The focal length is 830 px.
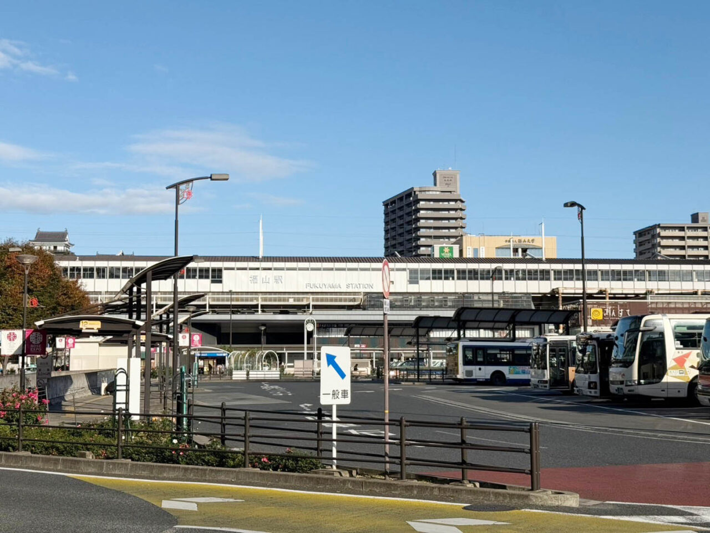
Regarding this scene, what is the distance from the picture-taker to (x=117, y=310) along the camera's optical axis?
36844mm

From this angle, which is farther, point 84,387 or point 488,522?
point 84,387

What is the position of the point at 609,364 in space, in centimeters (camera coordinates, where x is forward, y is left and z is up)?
(3841, -1178, -454)

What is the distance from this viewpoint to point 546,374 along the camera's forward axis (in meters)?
47.7

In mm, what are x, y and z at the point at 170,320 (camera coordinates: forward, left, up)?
(31000, 6919, -2023)

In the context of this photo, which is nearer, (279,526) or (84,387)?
(279,526)

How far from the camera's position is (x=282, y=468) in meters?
13.8

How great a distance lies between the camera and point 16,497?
1166 cm

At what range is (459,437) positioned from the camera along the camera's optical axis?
70.7 ft

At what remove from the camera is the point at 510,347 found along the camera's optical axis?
58000mm

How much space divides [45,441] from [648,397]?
26089 millimetres

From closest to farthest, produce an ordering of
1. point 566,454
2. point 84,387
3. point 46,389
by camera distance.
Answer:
point 566,454, point 46,389, point 84,387

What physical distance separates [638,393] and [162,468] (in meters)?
23.0

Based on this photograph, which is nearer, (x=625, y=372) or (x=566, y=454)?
(x=566, y=454)

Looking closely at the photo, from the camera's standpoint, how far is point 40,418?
19656 mm

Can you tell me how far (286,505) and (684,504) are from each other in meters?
5.40

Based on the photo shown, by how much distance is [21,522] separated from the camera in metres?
9.70

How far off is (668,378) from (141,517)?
2643cm

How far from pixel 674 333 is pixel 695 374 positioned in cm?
179

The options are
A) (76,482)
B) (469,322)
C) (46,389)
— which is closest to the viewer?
(76,482)

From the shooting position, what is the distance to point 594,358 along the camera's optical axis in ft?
127

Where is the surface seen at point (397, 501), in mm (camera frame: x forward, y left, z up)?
(11547, -599, -3265)

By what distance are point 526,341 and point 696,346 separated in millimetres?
26150
